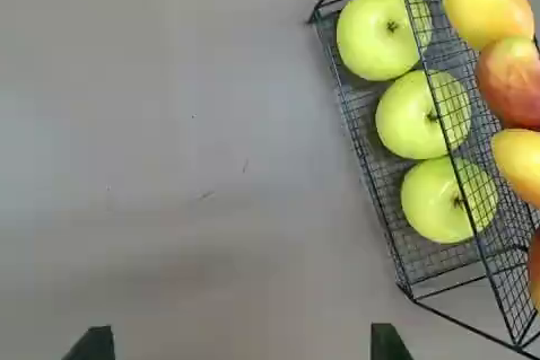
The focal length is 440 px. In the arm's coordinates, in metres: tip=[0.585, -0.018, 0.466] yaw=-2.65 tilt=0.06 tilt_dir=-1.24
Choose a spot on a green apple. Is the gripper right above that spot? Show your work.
Green apple: pixel (435, 211)
Going straight down, the gripper lands at: (262, 194)
Gap right in the picture ≈ 0.209 m
Gap up in the picture ≈ -0.013 m
Picture right, in the arm's axes = (cos(yaw), sin(yaw)) = (cos(-2.65), sin(-2.65)) = (-0.882, -0.472)
Picture up, in the arm's axes = (-sin(yaw), cos(yaw)) = (0.472, -0.882)
Move = gap right × picture right + gap up × picture up = 0.209 × (-0.882, -0.472) + (-0.013) × (0.472, -0.882) = (-0.190, -0.087) m
Target = tip + move = (0.585, -0.018) + (-0.190, -0.087) = (0.395, -0.105) m
Distance to move = √((-0.190)² + (-0.087)²) = 0.209 m
Lined up (within 0.02 m)? 0.209 ≥ 0.02, so no
